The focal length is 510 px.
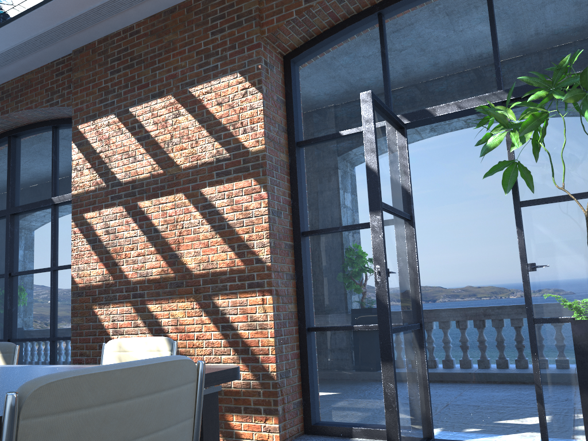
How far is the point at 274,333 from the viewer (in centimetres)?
402

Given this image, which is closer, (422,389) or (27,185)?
(422,389)

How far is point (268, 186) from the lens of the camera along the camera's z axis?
420 cm

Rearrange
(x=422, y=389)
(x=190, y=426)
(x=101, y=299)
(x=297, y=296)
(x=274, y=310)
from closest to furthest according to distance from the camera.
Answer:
1. (x=190, y=426)
2. (x=422, y=389)
3. (x=274, y=310)
4. (x=297, y=296)
5. (x=101, y=299)

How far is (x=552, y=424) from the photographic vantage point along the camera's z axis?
344cm

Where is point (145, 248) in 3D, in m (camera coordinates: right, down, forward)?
(-1.40, 0.07, 4.78)

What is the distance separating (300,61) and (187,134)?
4.08ft

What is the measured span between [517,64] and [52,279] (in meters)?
5.40

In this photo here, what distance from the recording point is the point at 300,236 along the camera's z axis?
444 centimetres

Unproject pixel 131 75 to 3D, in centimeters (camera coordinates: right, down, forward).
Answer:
(-163, -166, 511)

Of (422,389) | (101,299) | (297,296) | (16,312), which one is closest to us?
(422,389)

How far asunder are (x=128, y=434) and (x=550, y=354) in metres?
3.19

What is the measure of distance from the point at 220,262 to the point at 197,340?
70 cm

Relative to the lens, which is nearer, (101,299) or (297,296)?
(297,296)

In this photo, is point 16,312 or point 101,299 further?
point 16,312

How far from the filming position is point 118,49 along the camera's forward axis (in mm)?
5241

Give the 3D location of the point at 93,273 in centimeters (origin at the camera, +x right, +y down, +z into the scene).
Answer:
(-201, 32, 510)

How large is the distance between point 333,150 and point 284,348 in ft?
5.72

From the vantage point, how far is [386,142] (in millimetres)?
3712

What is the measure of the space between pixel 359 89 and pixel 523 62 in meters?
1.29

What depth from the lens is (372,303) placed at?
415 centimetres

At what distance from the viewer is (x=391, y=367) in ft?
10.4

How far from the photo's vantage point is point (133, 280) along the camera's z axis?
190 inches
